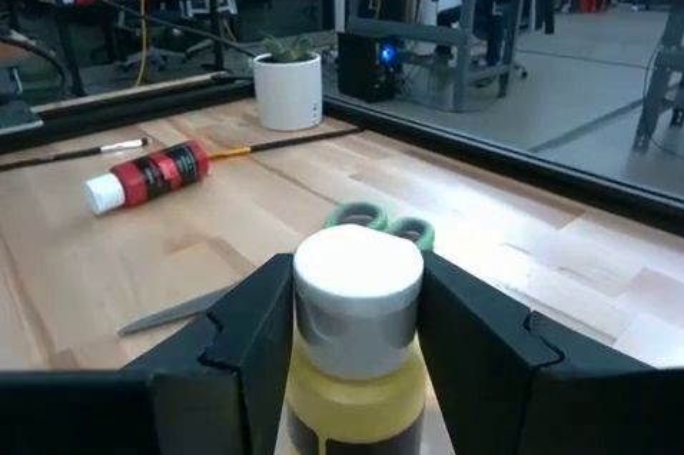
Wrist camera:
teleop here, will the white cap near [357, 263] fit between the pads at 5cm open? yes
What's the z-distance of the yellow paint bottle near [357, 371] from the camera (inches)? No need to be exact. Depth: 4in.
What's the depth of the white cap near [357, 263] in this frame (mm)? Somewhere near 96mm.
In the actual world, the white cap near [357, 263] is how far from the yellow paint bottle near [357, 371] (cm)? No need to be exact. approx 2cm
